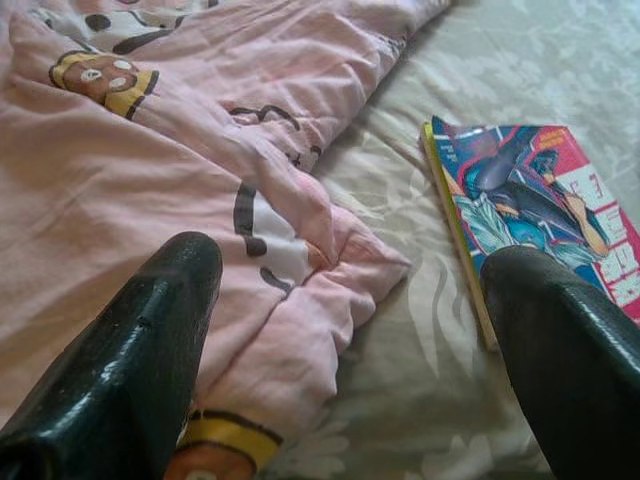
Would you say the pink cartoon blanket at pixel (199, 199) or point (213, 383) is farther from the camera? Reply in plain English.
Comparing point (213, 383) and the pink cartoon blanket at pixel (199, 199), the more distant object is the pink cartoon blanket at pixel (199, 199).
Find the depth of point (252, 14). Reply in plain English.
The image puts point (252, 14) at a depth of 38.5cm.
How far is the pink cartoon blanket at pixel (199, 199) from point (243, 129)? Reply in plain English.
The distance separating the pink cartoon blanket at pixel (199, 199) and point (243, 129) is roughly 6.3cm.
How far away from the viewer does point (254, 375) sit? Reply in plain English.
The depth of point (254, 375) is 18.7cm.
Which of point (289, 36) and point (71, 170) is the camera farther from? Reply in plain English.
Seen from the camera, of point (289, 36) and point (71, 170) the further one is point (289, 36).
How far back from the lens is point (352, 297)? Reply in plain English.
The estimated depth of point (352, 297) from the camera is 24.5cm.
